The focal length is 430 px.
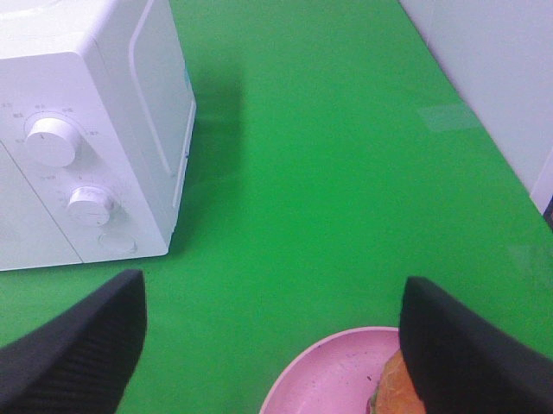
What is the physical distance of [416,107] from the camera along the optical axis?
0.62 meters

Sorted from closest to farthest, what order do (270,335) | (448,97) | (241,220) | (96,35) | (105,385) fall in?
(105,385), (96,35), (270,335), (241,220), (448,97)

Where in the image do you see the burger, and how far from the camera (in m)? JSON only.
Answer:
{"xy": [393, 393], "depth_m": 0.273}

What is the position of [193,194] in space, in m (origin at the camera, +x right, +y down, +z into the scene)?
(-0.104, 0.005, 0.543)

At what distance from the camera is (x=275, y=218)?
1.648ft

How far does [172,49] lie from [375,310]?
0.40 m

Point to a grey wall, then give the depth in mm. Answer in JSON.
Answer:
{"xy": [484, 70], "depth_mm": 578}

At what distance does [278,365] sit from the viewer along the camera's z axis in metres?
0.39

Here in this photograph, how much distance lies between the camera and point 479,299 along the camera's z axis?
1.338 feet

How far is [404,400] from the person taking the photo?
0.871ft

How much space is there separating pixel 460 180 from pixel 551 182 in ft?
0.31

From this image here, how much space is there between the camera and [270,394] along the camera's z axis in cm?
33.7

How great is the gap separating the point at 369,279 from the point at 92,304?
372 mm

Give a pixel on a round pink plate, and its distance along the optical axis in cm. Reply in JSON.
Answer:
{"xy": [327, 379], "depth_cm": 36.7}

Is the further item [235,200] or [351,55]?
[351,55]

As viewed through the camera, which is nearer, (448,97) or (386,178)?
(386,178)

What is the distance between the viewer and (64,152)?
336 mm

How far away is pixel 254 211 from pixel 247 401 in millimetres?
211

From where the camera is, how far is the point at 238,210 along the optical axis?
0.52m

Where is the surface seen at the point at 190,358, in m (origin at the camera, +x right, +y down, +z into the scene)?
(-0.079, 0.154, 0.398)
